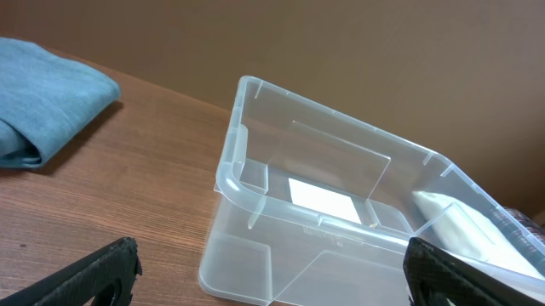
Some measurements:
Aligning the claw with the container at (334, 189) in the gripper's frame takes 108 millimeters right and 203 millimeters down.
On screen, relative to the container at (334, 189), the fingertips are lower.
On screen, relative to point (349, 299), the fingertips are higher.
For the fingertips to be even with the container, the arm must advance 344 millimeters.
